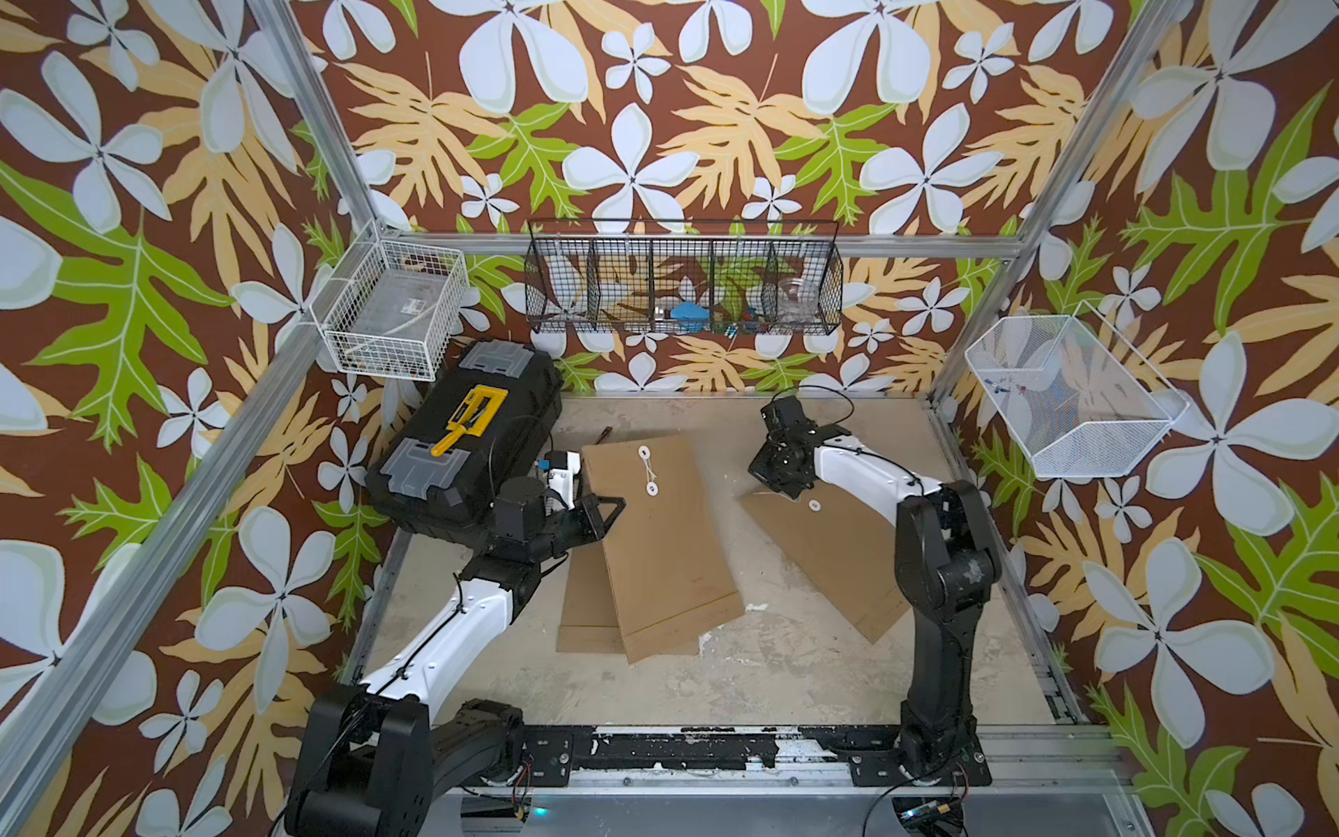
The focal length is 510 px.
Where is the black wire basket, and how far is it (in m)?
(623, 293), 1.010 m
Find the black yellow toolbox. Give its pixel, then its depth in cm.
(433, 478), 85.7 cm
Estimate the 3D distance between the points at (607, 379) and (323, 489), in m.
0.62
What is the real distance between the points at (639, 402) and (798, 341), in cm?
39.1
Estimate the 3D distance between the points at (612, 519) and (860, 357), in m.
0.74
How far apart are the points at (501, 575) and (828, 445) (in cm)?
46.3
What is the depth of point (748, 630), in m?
0.89
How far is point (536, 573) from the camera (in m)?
0.66
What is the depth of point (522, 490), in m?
0.66
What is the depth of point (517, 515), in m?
0.63
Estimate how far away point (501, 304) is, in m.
1.07
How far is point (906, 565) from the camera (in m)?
0.56
